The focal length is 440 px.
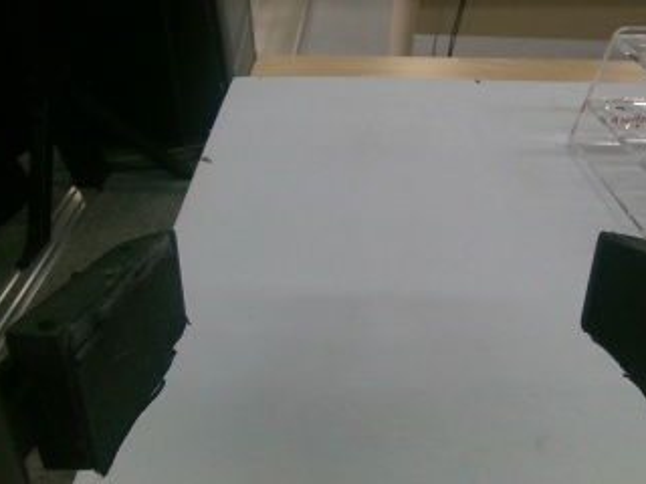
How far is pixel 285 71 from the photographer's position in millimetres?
419

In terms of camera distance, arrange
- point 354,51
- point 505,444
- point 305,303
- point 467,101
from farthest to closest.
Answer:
point 354,51
point 467,101
point 305,303
point 505,444

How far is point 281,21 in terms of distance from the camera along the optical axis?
2617 millimetres

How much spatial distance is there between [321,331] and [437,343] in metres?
0.05

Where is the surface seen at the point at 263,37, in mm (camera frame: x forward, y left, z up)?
(2421, 329, 1135)

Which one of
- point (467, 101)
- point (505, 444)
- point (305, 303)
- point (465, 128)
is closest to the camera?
point (505, 444)

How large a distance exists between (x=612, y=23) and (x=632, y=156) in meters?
1.48

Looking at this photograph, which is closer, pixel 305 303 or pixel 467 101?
pixel 305 303

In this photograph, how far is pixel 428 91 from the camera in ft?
1.13

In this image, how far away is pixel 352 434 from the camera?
149 mm

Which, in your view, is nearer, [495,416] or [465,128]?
[495,416]

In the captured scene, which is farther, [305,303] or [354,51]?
[354,51]

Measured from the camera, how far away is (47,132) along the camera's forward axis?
1133mm

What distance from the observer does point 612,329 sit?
85mm

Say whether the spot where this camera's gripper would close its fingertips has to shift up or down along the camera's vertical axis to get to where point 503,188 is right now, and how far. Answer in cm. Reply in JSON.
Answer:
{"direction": "up", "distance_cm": 3.8}

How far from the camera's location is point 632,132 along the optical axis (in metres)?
0.27

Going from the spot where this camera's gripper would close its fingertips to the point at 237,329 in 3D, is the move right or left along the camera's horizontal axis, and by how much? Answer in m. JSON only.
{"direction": "left", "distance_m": 0.049}

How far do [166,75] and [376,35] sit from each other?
1.52 meters

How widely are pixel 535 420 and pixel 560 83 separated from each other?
0.31 metres

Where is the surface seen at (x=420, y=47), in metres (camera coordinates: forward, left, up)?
(1.484, -0.336, 0.668)

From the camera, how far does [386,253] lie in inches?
8.40

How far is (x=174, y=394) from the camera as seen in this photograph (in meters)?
0.16

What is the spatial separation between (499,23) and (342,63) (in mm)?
1222

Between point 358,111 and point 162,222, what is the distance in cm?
105.1

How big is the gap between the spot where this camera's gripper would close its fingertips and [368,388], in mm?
69

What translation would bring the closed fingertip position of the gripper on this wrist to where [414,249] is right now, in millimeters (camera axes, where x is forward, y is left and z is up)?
(104, -32, 3)

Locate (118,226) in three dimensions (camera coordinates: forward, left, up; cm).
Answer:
(123.4, 57.2, 4.2)
